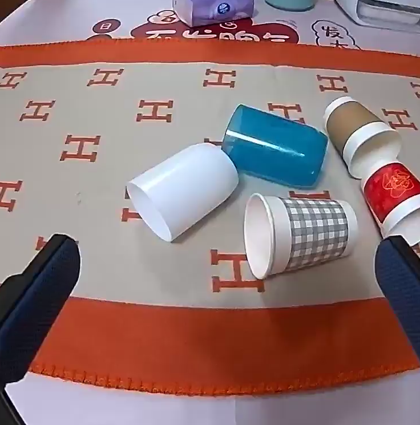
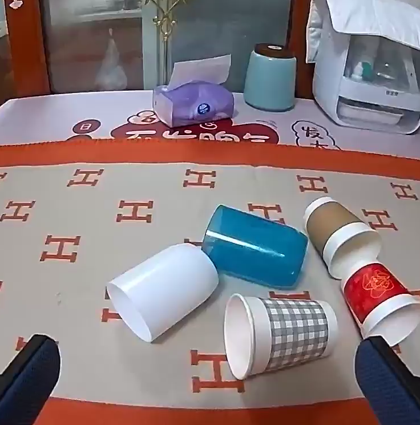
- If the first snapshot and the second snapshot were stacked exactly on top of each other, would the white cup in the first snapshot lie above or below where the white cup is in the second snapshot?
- above
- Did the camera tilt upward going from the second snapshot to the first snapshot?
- no
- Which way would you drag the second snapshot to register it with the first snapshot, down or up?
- up
